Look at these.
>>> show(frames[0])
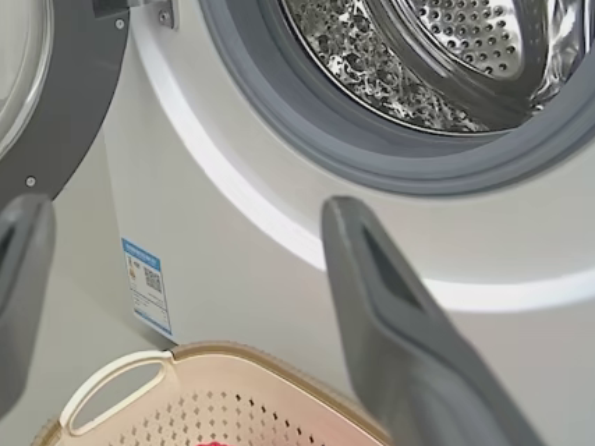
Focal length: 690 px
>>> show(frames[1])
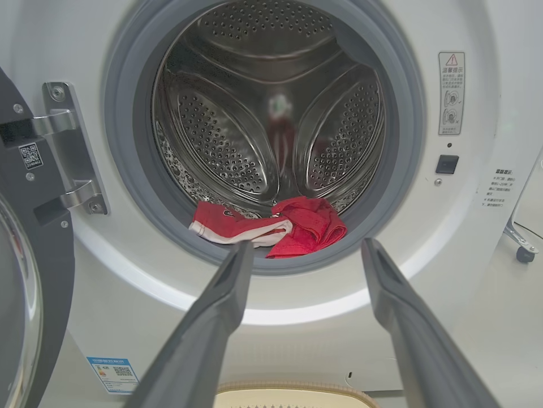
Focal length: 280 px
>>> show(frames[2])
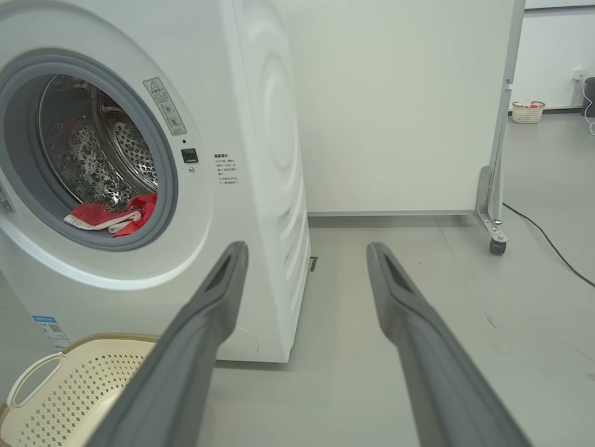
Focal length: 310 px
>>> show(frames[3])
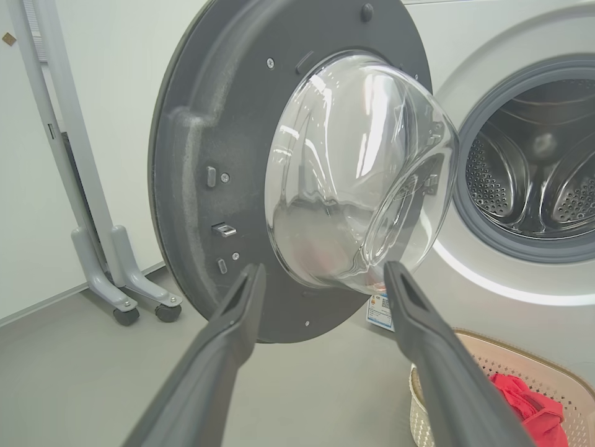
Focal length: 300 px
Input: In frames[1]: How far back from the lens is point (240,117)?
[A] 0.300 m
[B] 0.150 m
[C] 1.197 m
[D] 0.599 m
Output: [D] 0.599 m
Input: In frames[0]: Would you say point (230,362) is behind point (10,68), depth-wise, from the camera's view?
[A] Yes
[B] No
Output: [A] Yes
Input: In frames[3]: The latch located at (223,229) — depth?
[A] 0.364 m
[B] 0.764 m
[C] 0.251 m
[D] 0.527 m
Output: [C] 0.251 m
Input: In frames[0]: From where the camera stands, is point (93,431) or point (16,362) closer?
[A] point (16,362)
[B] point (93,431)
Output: [A] point (16,362)
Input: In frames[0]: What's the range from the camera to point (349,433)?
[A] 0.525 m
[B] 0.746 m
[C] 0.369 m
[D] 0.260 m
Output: [A] 0.525 m
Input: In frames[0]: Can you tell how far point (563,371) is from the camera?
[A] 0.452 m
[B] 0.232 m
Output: [A] 0.452 m
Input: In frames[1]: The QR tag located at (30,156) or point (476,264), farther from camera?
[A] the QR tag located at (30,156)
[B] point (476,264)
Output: [B] point (476,264)
